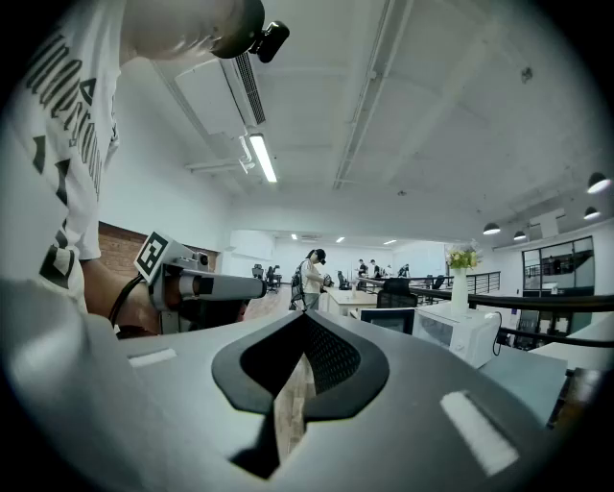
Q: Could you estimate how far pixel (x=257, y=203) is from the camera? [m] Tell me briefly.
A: The distance from the camera to pixel (x=257, y=203) is 3.410 m.
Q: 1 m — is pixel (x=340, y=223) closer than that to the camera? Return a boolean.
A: False
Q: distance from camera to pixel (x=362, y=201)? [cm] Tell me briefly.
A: Pixel (x=362, y=201) sits 326.8 cm from the camera.
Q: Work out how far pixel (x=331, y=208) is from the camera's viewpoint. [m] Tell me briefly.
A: The estimated depth of pixel (x=331, y=208) from the camera is 3.349 m.
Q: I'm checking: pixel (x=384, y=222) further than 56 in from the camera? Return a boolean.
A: True
